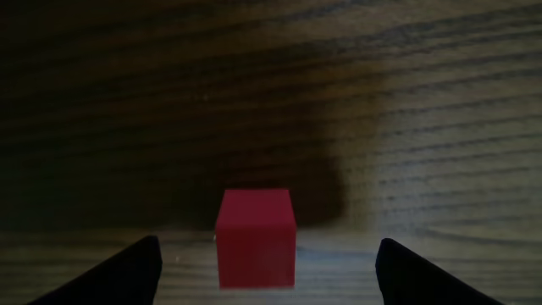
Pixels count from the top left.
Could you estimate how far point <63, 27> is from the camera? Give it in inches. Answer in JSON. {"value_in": 3.7}
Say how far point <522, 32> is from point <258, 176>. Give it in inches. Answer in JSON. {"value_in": 4.3}
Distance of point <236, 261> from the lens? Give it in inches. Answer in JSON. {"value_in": 3.5}
